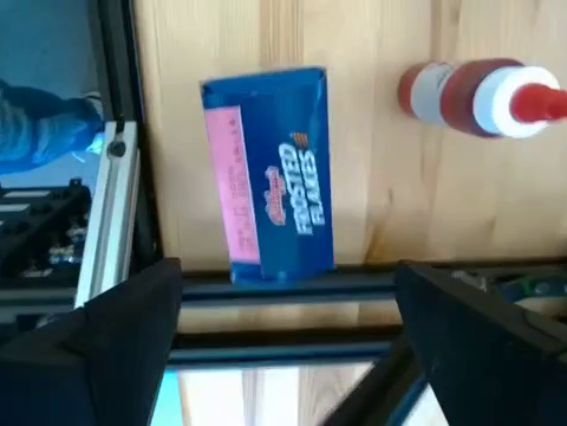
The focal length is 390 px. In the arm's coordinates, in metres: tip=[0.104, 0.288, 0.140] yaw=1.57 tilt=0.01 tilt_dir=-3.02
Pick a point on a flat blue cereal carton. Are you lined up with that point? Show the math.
Flat blue cereal carton: at (275, 176)
Spot straight below the gripper: (286, 239)
Gap right in the picture ≈ -0.004 m
Gap up in the picture ≈ 0.022 m
Picture right, in the arm's axes = (cos(yaw), sin(yaw)) = (cos(1.57), sin(1.57)) = (0.001, 1.000)
Picture up, in the arm's axes = (-sin(yaw), cos(yaw)) = (-1.000, 0.001)
Move = gap right * picture right + gap up * picture up = -0.004 * (0.001, 1.000) + 0.022 * (-1.000, 0.001) = (-0.022, -0.004) m
Target = tip + move = (0.104, 0.288) + (-0.022, -0.004) = (0.082, 0.284) m
Length of the move = sqrt((-0.022)^2 + (-0.004)^2) = 0.022 m
Lined up (within 0.02 m)? 0.022 >= 0.02, so no
